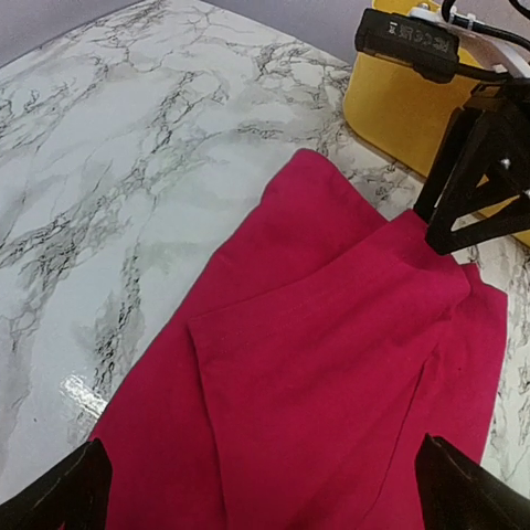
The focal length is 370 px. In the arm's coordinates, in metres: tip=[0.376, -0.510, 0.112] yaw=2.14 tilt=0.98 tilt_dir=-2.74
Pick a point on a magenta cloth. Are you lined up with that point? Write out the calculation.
Magenta cloth: at (325, 342)
Spot straight below the gripper: (223, 467)
Error right in the image ~ 0.055 m
Error up in the image ~ 0.068 m
Image right, in the arm's axes = (cos(yaw), sin(yaw)) = (cos(2.14), sin(2.14)) = (-0.539, 0.842)
Image up, in the arm's axes = (-sin(yaw), cos(yaw)) = (-0.842, -0.539)
Move = error right * image right + error up * image up = 0.055 * (-0.539, 0.842) + 0.068 * (-0.842, -0.539) = (-0.087, 0.010) m
New position = tip + move = (0.376, -0.510) + (-0.087, 0.010) = (0.289, -0.500) m
Distance to move = sqrt((-0.087)**2 + 0.010**2) = 0.088 m
Lined up (within 0.02 m)? 0.088 >= 0.02, so no
